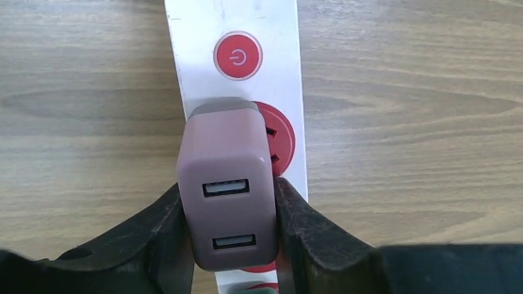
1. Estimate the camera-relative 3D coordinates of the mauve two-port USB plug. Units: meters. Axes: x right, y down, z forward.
(-0.007, 0.015, 0.106)
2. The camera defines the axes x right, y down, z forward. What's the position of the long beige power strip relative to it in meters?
(-0.005, -0.039, 0.122)
